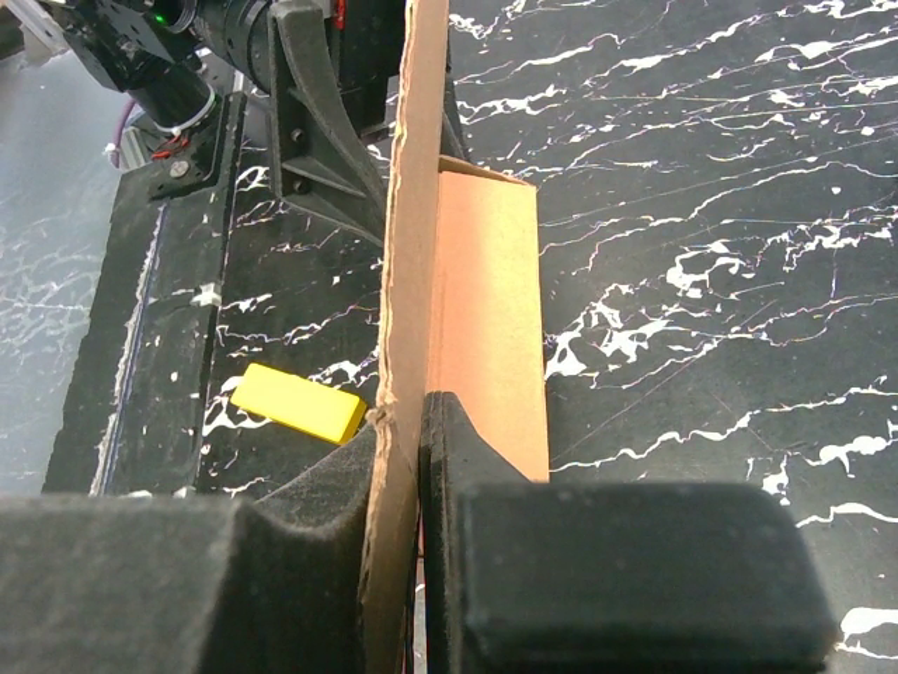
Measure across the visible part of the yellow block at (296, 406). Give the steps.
Physical size ≈ 3.0 cm
Endpoints: (290, 425), (306, 379)
Size in pixels = √((306 - 290)² + (425 - 379)²) = 49 px
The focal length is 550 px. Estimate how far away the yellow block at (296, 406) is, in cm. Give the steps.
Depth = focal length × physical size / size in pixels = 550 × 3.0 / 49 = 33.7 cm
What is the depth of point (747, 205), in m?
0.327
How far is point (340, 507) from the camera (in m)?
0.077
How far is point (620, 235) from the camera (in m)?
0.342
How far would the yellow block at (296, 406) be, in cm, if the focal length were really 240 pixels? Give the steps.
Depth = focal length × physical size / size in pixels = 240 × 3.0 / 49 = 14.7 cm
